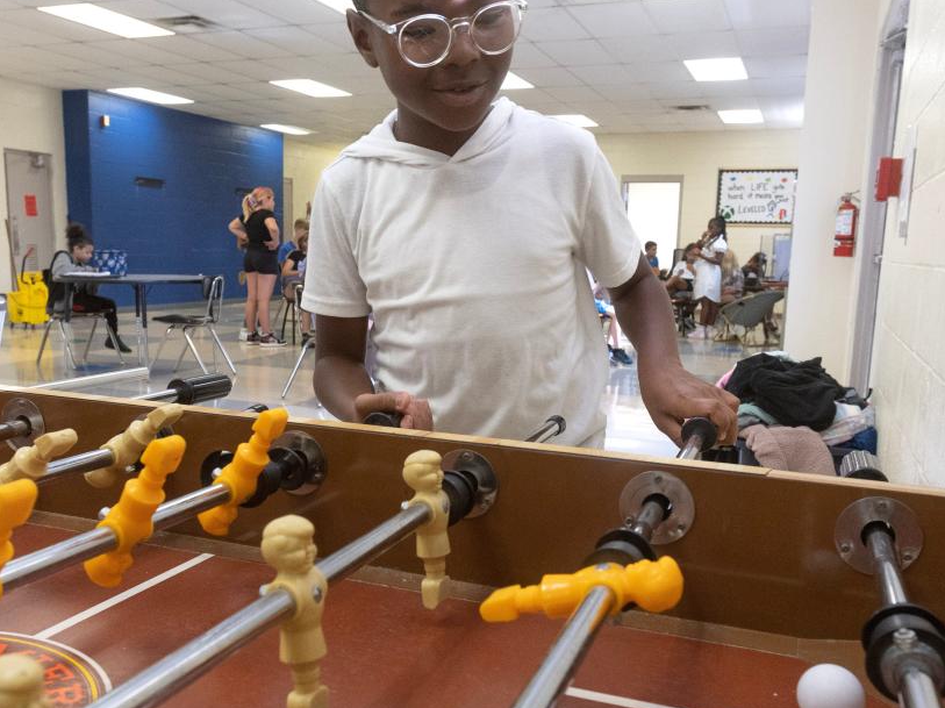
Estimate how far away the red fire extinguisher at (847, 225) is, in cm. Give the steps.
Opposite edges: (849, 193), (842, 257)
Real span ≈ 33.1 cm
Apparent span = √((849 − 842)² + (257 − 193)²) = 64 px
Focal length ≈ 910 px
Distance = focal length × real span / apparent span = 910 × 33.1 / 64 = 470.6 cm
